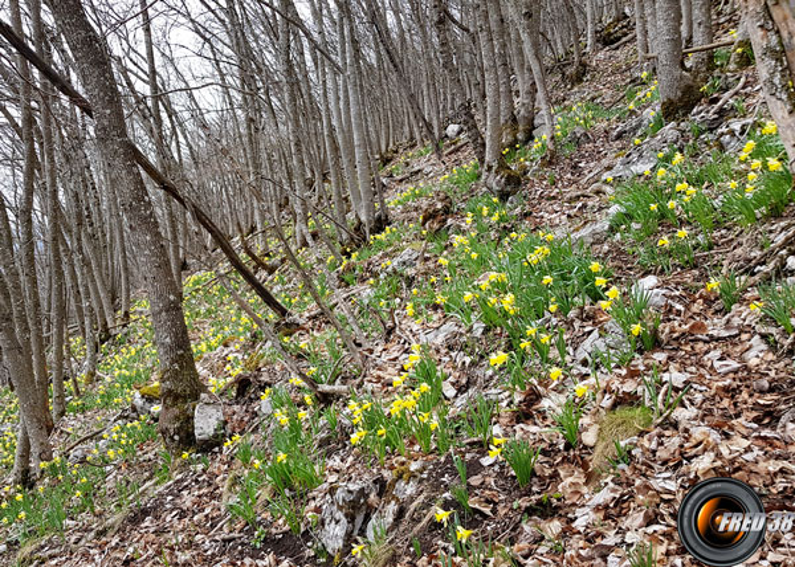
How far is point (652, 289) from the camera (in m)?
3.110
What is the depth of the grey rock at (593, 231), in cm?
429.3
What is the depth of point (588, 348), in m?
3.049
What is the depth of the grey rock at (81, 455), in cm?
637.9
